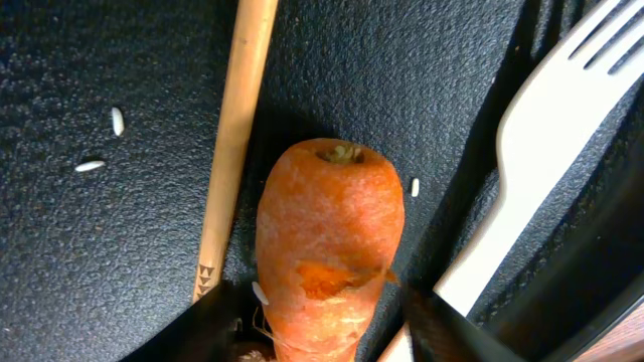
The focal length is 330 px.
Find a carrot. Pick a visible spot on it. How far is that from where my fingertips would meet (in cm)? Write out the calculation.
Where the fingertips would meet: pixel (319, 297), depth ~ 9.5 cm
Carrot: pixel (332, 210), depth ~ 6.4 cm
Forward = object depth - fingertip depth = 6.4 - 9.5 = -3.1 cm
Right of the fingertips ~ 0.3 cm
Down from the fingertips ~ -2.8 cm
Straight-line distance = sqrt(forward**2 + right**2 + down**2) = sqrt((-3.1)**2 + 0.3**2 + (-2.8)**2) = 4.2 cm
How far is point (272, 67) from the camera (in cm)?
7.6
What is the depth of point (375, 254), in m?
0.07
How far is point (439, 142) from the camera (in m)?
0.09
